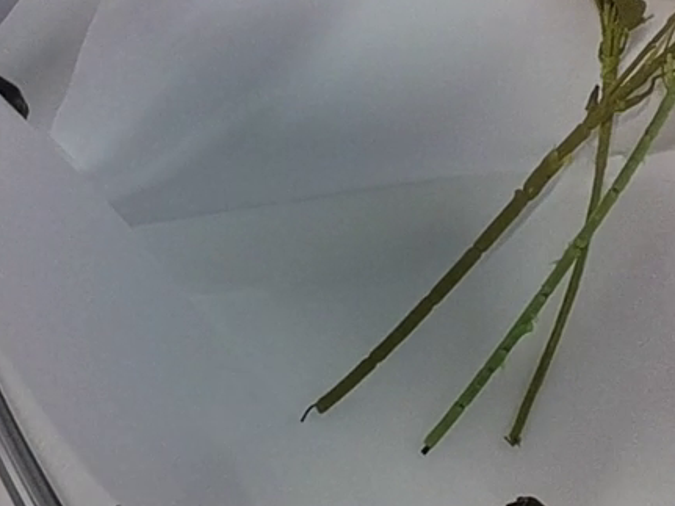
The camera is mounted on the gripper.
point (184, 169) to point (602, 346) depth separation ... 4.1 in
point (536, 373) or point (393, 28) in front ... Point (536, 373)
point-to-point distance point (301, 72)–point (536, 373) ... 7.9 in
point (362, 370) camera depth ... 9.4 in
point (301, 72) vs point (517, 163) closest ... Point (517, 163)
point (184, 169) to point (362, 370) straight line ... 6.3 in
